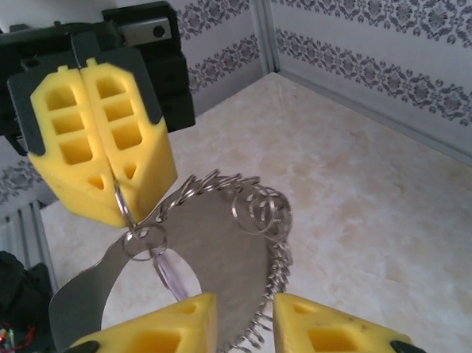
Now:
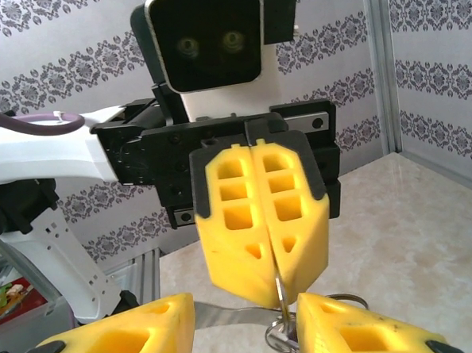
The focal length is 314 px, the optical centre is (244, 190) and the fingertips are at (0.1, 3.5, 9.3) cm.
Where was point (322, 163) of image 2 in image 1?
[169, 76]
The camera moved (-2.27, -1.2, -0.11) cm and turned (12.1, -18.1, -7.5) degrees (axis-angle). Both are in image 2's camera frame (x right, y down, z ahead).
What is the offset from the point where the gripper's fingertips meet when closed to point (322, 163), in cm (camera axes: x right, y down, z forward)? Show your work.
Same point in image 1: (169, 76)
Lens distortion: small
Without the rotation = (169, 76) rotated by (-12.1, 18.1, 7.5) degrees = (281, 146)
Shift in x = 281 − 322 = -41 px
Pixels from centre = 281 − 244 = 37 px
Depth = (focal length × move right − pixels from centre × move ahead) / shift = (314 × (-2.27) − 37 × (-0.11)) / (-41) = (-712.78 − (-4.07)) / (-41) = -708.71 / (-41) = 17.3 cm
Right of the camera = (x − centre x) × depth / focal length = (322 − 244) × 17.3 / 314 = 4.3 cm
Down from the camera = (y − centre y) × depth / focal length = (163 − 190) × 17.3 / 314 = -1.5 cm
From the fingertips = (right, down, depth) − fingertips = (4.3, -1.5, 17.3) − (0.1, 3.5, 9.3) = (4.2, -5.0, 8.0) cm
Between the fingers? no
